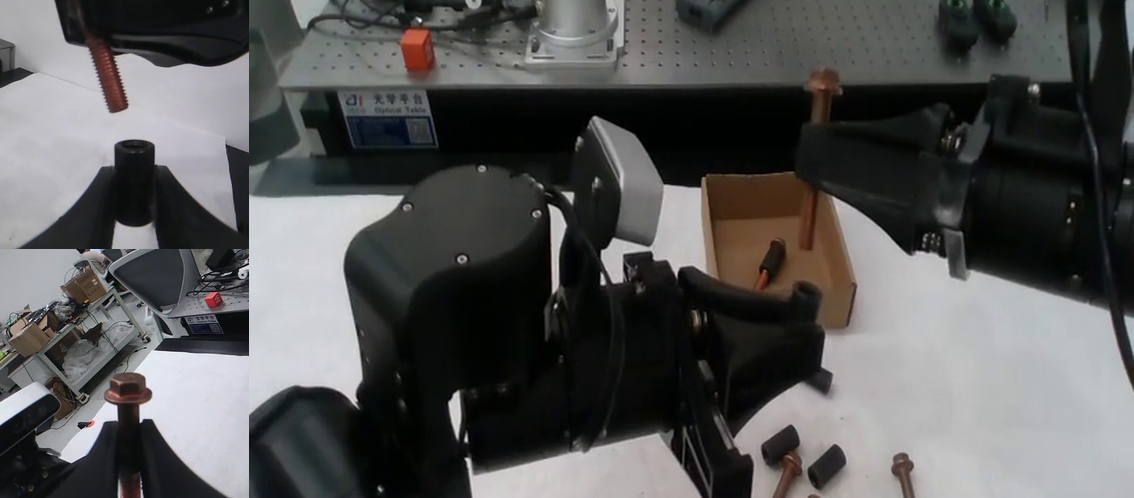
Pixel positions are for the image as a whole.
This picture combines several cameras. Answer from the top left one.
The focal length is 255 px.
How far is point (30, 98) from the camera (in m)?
0.62
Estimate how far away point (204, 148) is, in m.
0.59
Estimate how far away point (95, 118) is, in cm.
60.8
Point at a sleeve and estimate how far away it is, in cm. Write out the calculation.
Pixel: (134, 182)
Edges: (134, 139), (134, 226)
Apparent size = 226 - 139 = 87 px
Actual size: about 3.7 cm
Distance from the camera = focal length * actual size / apparent size = 255 * 3.7 / 87 = 10.8 cm
